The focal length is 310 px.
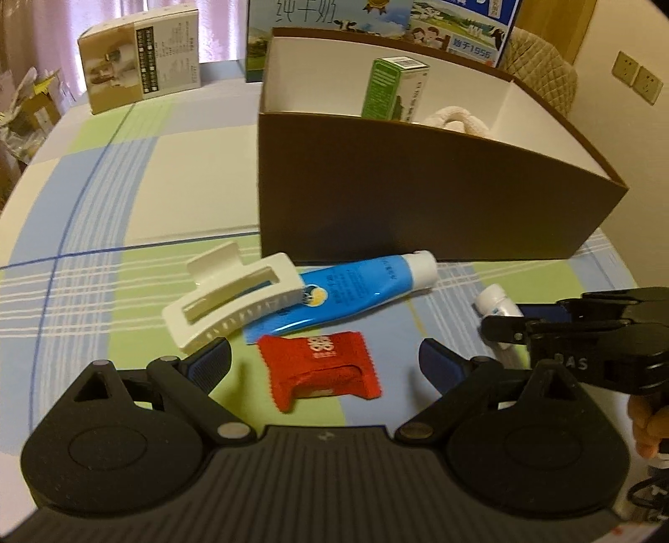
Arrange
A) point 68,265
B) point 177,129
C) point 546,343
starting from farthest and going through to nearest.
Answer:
point 177,129 → point 68,265 → point 546,343

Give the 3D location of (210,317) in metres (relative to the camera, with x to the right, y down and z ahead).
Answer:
(-0.066, 0.029, 0.166)

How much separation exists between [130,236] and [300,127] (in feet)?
0.588

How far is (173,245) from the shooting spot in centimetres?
22.7

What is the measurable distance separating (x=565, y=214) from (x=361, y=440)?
27.1 cm

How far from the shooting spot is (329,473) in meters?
0.048

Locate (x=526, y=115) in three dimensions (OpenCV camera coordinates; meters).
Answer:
(0.273, -0.207, 0.326)

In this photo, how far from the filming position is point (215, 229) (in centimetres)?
24.2

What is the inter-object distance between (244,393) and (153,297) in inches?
3.76

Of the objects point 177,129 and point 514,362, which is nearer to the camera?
point 514,362

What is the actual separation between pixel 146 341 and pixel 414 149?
202mm

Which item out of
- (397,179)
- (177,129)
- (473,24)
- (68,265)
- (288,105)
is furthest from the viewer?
(473,24)

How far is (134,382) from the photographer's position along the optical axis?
8.2 centimetres

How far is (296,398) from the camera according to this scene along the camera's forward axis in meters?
0.169

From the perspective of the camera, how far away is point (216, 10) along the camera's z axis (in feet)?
2.981

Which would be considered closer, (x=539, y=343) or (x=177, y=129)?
(x=539, y=343)

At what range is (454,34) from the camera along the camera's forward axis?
429 millimetres

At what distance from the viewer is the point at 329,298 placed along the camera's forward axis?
209mm

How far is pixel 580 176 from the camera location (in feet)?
0.579

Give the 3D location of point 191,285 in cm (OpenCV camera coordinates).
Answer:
(-9.7, 1.3, 20.9)

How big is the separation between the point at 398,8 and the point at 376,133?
439mm

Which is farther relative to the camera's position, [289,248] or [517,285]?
[517,285]

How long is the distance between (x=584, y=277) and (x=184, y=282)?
0.407 m
